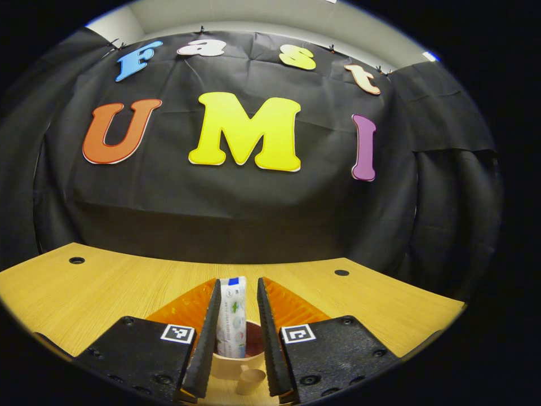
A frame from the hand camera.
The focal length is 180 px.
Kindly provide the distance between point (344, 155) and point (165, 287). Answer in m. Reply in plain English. Roughly 0.690 m in a straight line.
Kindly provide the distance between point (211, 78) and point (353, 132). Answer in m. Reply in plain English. Roughly 0.562 m in a straight line.
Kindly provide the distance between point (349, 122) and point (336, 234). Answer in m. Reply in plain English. Roughly 0.494 m in a straight line.
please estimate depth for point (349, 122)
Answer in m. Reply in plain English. Its depth is about 0.602 m.
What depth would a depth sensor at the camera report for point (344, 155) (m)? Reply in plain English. Depth: 0.580 m.
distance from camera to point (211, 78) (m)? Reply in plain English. About 0.442 m from the camera.
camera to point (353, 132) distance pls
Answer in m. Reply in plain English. 0.601 m, roughly.
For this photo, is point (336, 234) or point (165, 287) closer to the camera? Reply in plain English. I'd say point (165, 287).
